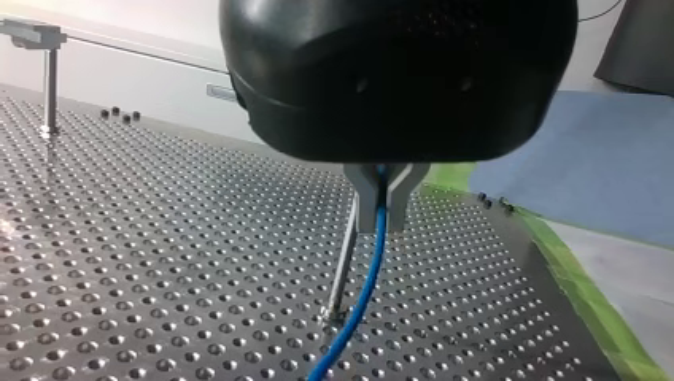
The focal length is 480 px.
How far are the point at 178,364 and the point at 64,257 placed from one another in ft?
0.411

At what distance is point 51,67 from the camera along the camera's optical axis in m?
0.512

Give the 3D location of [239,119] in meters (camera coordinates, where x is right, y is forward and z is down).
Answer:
(-0.243, 1.135, -0.202)

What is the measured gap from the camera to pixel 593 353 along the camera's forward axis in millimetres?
349

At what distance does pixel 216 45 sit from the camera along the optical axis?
4.399ft

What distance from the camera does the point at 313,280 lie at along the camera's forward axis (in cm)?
35.9

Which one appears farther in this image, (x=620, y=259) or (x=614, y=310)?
(x=620, y=259)

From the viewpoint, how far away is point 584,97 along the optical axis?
1073 millimetres

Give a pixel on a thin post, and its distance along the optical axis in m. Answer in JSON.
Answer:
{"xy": [342, 269], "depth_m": 0.303}

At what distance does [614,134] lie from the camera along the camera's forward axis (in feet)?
3.222

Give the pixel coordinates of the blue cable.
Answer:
(366, 286)

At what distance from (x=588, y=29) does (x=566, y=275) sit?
97.6 centimetres

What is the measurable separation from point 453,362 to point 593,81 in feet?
3.910

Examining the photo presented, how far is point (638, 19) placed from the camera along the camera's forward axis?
1149 mm

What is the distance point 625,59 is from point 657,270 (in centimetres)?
80.0

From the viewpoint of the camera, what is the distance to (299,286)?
0.342 meters

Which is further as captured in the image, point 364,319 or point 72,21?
point 72,21

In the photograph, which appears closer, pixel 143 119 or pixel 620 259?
pixel 620 259

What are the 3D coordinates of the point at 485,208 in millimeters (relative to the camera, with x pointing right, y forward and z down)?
(189, 638, 4)
